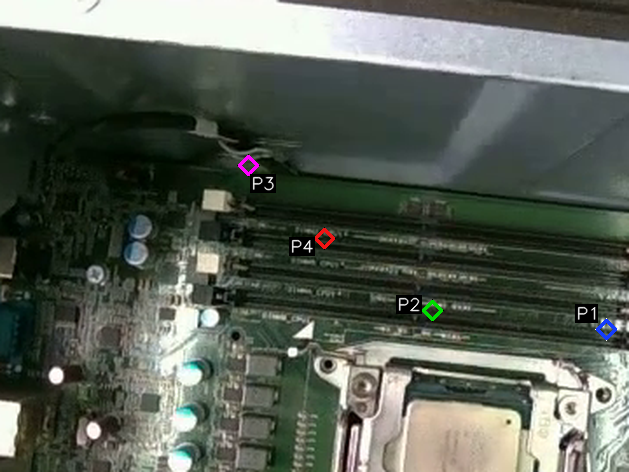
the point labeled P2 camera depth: 9 inches
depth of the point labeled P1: 9 inches
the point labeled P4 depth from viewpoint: 9 inches
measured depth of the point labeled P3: 9 inches
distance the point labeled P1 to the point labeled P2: 2 inches
